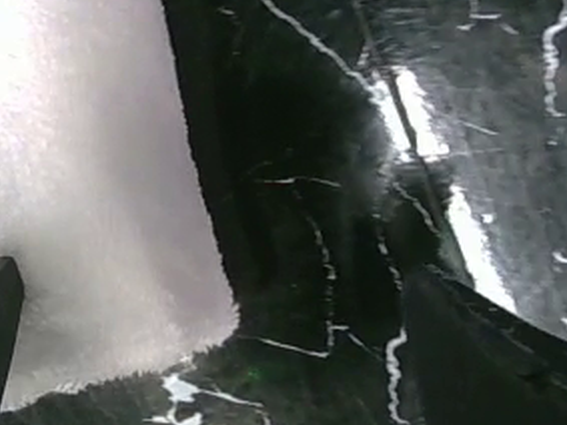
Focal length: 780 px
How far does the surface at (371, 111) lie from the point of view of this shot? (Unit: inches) about 7.9 inches
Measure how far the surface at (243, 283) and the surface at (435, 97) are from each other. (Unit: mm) about 69 millimetres
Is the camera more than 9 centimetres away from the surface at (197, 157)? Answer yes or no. yes
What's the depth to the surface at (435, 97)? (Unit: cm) about 19.9 centimetres
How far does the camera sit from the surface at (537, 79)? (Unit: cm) about 19.7 centimetres
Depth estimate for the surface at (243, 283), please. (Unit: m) about 0.206 metres
